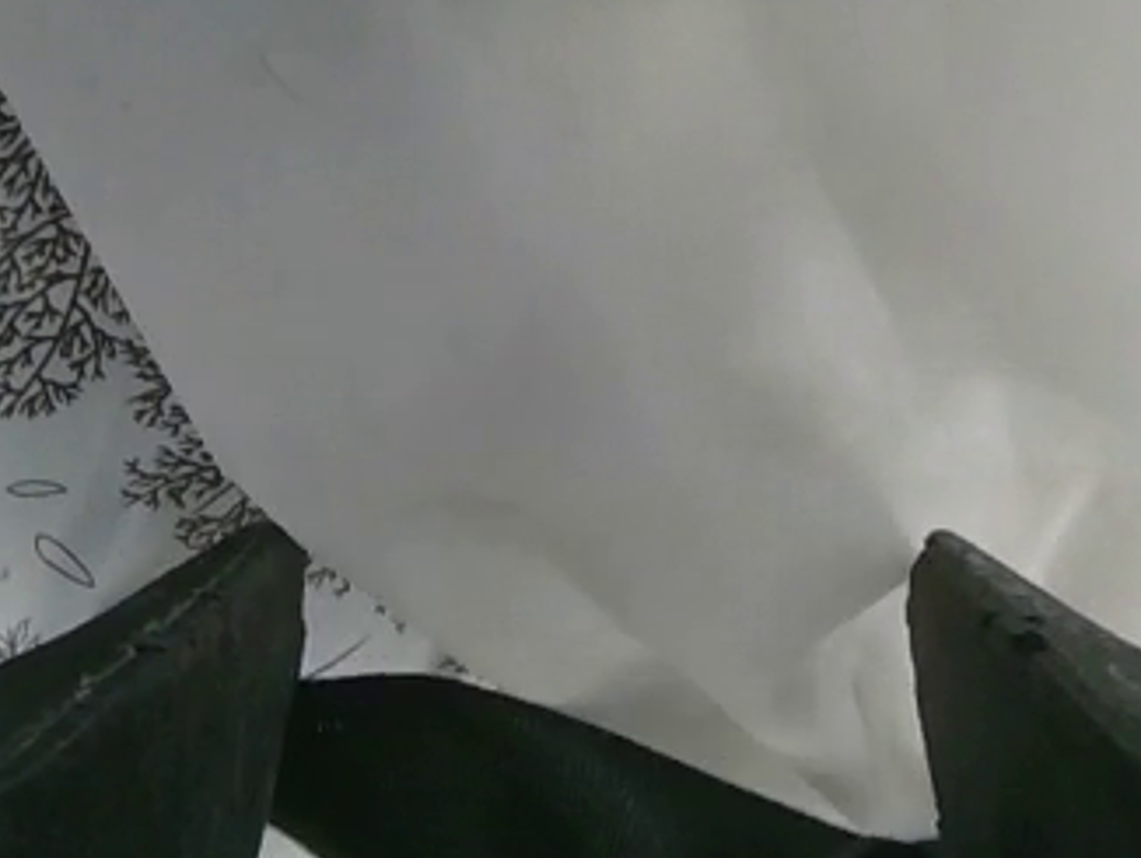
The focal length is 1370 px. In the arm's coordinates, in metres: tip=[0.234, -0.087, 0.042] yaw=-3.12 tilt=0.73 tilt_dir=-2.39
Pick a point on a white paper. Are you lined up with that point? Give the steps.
White paper: at (820, 124)
Going straight down, the gripper lands at: (426, 422)
Error right in the picture ≈ 0.062 m
Error up in the picture ≈ 0.034 m
Picture right, in the arm's axes = (cos(yaw), sin(yaw)) = (cos(-3.12), sin(-3.12)) = (-1.000, -0.022)
Picture up, in the arm's axes = (-sin(yaw), cos(yaw)) = (0.022, -1.000)
Move = error right * picture right + error up * picture up = 0.062 * (-1.000, -0.022) + 0.034 * (0.022, -1.000) = (-0.061, -0.035) m
New position = tip + move = (0.234, -0.087) + (-0.061, -0.035) = (0.173, -0.122) m
Distance to move = sqrt((-0.061)^2 + (-0.035)^2) = 0.070 m
Lined up (within 0.02 m)? 0.070 >= 0.02, so no
